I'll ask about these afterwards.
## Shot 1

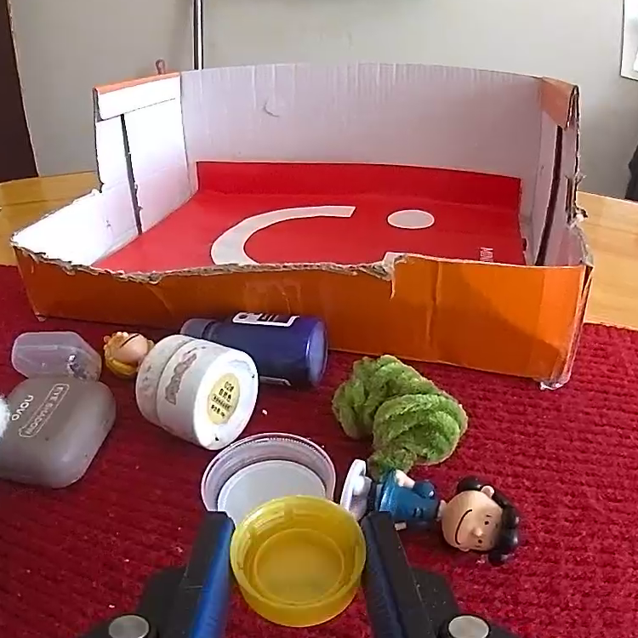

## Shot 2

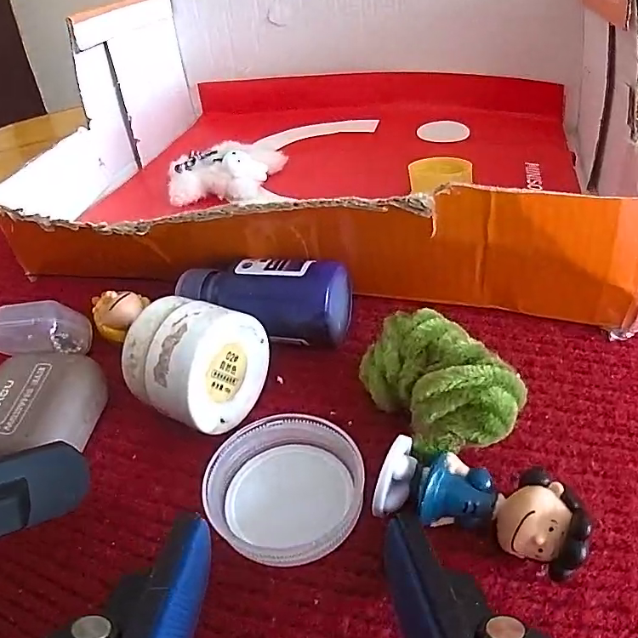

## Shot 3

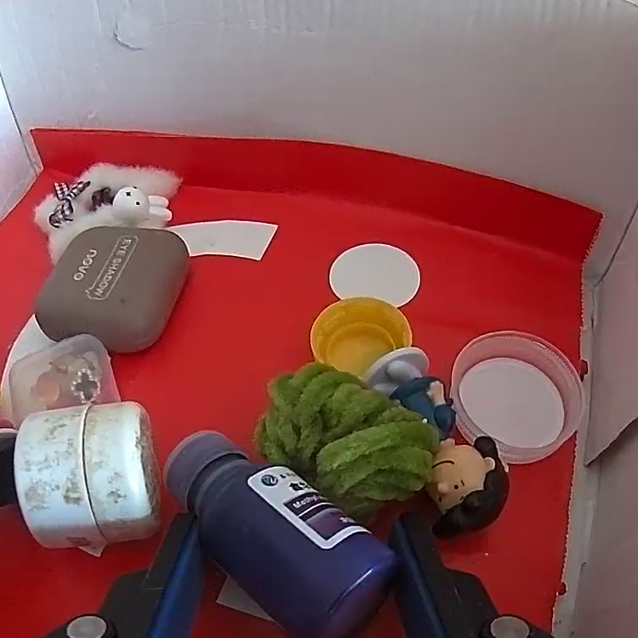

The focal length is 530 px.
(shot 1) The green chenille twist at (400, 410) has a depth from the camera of 16 centimeters.
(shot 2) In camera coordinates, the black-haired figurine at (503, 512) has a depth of 11 centimeters.
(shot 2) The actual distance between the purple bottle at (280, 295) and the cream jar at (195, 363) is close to 4 centimeters.
